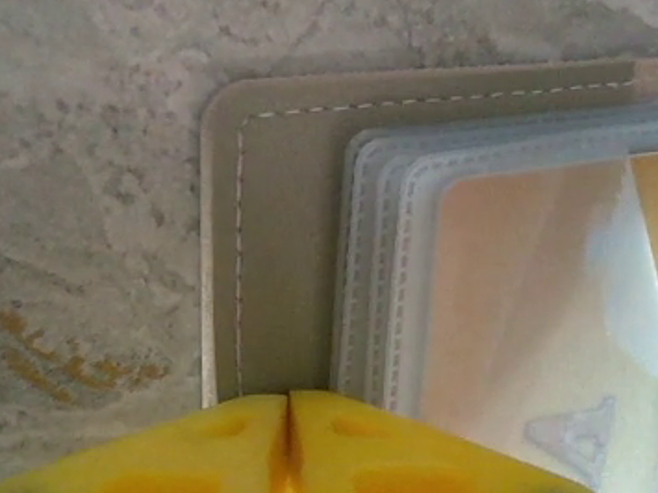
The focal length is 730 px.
**If you cut the photo in half but wanted to keep the thin yellow-orange rectangular credit card at 506,264, which half would you throw away, right or left?**
Left.

**Which vertical line of a 3x3 composition grid lies closer to the thin yellow-orange rectangular credit card at 506,264: right or left?**
Right.

